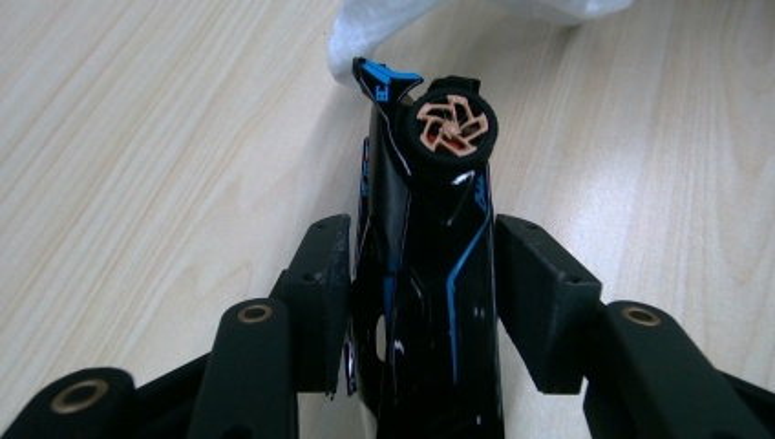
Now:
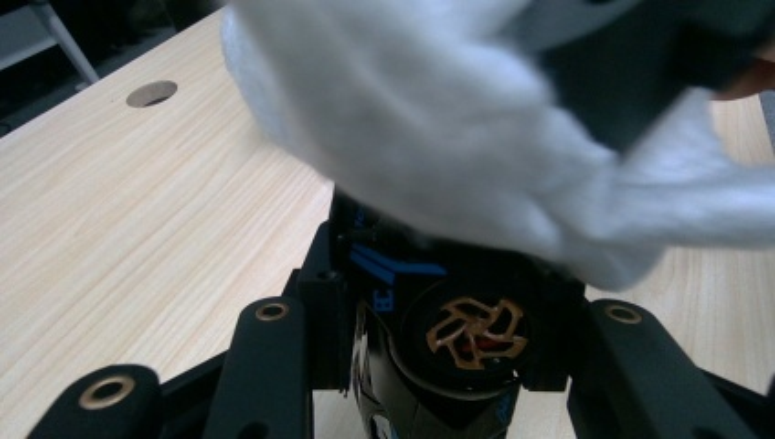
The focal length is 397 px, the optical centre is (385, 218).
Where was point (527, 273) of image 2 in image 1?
moved
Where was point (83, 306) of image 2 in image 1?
[22, 155]
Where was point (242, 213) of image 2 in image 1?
[200, 21]
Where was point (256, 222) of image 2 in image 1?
[221, 32]
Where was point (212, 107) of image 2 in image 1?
out of view
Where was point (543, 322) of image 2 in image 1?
moved
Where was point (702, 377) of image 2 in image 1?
on the gripper
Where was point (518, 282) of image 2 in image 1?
moved
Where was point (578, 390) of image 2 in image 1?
on the gripper
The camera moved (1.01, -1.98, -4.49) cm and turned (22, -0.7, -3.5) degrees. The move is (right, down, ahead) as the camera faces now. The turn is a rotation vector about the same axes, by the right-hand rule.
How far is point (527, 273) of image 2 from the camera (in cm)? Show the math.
Same point in image 1: it moved, so can't triangulate
Estimated depth ≈ 7.2 cm
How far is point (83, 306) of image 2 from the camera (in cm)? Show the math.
Same point in image 1: (22, 155)
Lens distortion: small
With the camera's turn undone = (22, 155) rotated by (-22, 0.7, 3.5) degrees = (30, 287)
Parallax in x = 30 − 83 = -53 px
Pixels from centre = 30 − 385 = -355 px
Depth = (focal length × move right − pixels from centre × move ahead) ÷ parallax = (397 × 1.01 − (-355) × (-4.49)) ÷ (-53) = (400.97 − 1593.95) ÷ (-53) = -1192.98 ÷ (-53) = 22.5 cm
